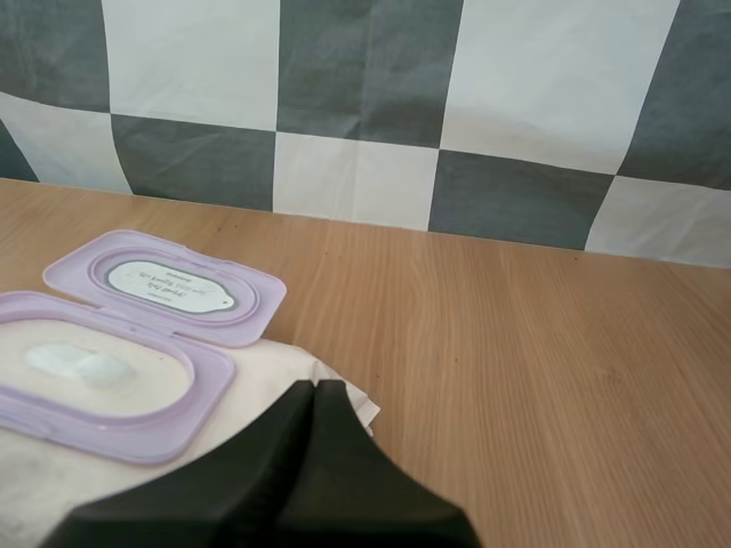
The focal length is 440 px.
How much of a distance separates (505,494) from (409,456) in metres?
0.051

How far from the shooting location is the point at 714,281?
0.411 metres

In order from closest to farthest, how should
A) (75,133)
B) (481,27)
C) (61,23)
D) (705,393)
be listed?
1. (705,393)
2. (481,27)
3. (61,23)
4. (75,133)

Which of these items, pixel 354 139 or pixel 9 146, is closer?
pixel 354 139

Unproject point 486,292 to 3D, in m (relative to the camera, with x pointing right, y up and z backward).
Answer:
(0.097, -0.012, -0.365)

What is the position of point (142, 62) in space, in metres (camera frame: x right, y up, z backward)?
(-0.205, 0.196, -0.397)

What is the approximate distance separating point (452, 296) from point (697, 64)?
0.259m

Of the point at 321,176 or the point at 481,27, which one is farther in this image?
the point at 321,176

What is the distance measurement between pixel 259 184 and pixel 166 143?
0.097 metres

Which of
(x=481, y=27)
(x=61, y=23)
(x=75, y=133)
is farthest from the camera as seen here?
(x=75, y=133)

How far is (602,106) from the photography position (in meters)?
0.365

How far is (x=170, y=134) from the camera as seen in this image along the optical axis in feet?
1.379

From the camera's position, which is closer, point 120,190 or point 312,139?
point 312,139

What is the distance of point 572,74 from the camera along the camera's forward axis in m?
0.359

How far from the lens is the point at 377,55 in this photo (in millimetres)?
383

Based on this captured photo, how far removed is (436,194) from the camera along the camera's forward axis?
16.83 inches

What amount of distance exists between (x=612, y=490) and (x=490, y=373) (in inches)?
3.58

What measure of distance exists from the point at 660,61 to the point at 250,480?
422 millimetres

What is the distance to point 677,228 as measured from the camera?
1.347ft

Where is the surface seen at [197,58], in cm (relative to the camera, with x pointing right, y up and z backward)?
(-15.4, 19.8, -39.5)

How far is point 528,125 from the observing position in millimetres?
383

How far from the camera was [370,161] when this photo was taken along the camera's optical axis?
0.421 meters

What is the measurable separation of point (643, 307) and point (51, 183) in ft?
1.905
